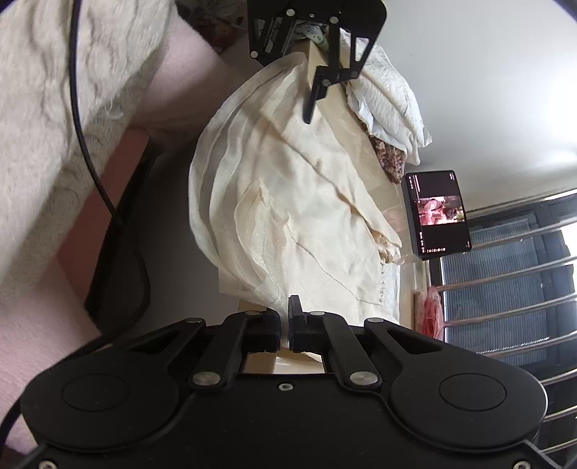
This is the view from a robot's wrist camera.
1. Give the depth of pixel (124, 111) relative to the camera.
The depth at pixel (124, 111) is 22.6 centimetres.
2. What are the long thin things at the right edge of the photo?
metal bars
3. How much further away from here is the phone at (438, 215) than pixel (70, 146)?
The phone at (438, 215) is more remote from the camera than pixel (70, 146) by 61.2 centimetres.
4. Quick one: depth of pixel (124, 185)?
The depth at pixel (124, 185) is 28.0 centimetres.
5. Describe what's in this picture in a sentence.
A view past black gripper hardware shows a crumpled cream cloth on a light surface, with a dark device with a lit screen, more bunched fabric and a metal-barred rail nearby.
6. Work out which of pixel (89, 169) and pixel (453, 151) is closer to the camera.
Comparing how far pixel (89, 169) and pixel (453, 151) are from the camera, the nearer is pixel (89, 169).
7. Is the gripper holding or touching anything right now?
It looks to be touching the cream cloth, but I can't tell if it's actually gripping it.
